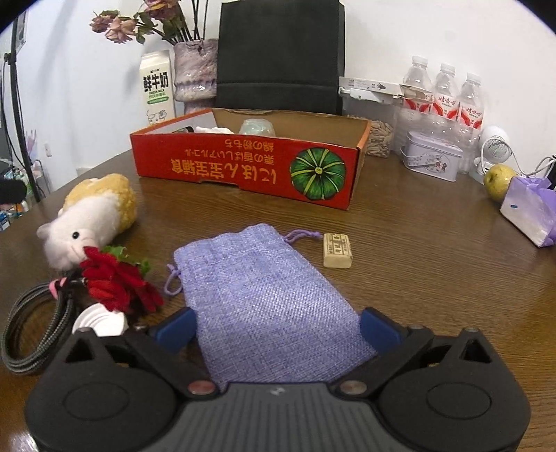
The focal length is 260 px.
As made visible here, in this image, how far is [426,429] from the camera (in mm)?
36

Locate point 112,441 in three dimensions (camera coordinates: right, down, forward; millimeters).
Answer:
(-32, 37, 31)

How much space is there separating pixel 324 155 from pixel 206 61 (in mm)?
413

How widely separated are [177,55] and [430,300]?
0.629 meters

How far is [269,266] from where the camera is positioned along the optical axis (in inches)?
6.73

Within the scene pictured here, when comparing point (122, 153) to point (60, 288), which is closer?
point (60, 288)

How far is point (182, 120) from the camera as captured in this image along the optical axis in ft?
1.334

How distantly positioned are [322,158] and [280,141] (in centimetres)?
4.6

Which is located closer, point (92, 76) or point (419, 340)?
point (419, 340)

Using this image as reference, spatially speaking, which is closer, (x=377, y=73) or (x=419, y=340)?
(x=419, y=340)

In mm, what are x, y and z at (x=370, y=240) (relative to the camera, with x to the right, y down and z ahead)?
(85, -9, 229)

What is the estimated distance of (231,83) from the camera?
0.441 meters

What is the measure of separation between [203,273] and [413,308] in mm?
149

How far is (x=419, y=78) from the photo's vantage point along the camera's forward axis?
37.8cm

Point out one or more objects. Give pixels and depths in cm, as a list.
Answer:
- plush hamster (92,214): 17.5 cm
- red felt flower (116,283): 12.7 cm
- white disc (99,322): 13.0 cm
- small beige block (337,251): 19.5 cm
- wooden table (434,243): 22.8 cm
- purple drawstring pouch (263,299): 14.9 cm

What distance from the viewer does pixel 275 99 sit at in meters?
0.434

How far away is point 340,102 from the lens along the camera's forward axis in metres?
0.405

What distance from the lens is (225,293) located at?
0.153 meters
